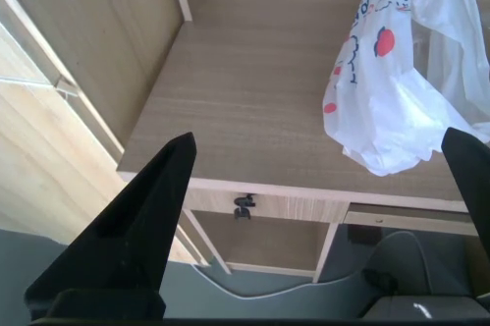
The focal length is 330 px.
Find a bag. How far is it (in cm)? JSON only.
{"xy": [405, 81], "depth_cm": 30.2}
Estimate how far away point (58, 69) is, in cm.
36.3
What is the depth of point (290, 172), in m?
0.434
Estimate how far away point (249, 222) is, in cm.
102.7
